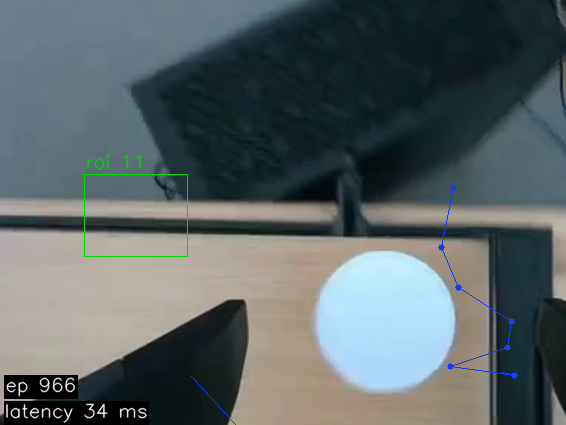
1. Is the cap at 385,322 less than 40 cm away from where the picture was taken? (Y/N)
Y.
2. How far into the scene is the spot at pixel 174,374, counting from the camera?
Roughly 7.3 cm from the viewpoint.
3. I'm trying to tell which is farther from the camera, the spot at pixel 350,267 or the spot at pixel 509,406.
The farther one is the spot at pixel 509,406.
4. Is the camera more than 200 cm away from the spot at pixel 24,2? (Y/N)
N.
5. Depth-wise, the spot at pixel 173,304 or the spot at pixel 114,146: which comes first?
The nearer one is the spot at pixel 173,304.
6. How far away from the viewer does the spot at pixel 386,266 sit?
It's about 14.6 cm away.
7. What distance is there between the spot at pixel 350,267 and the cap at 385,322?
2.0 cm or so.
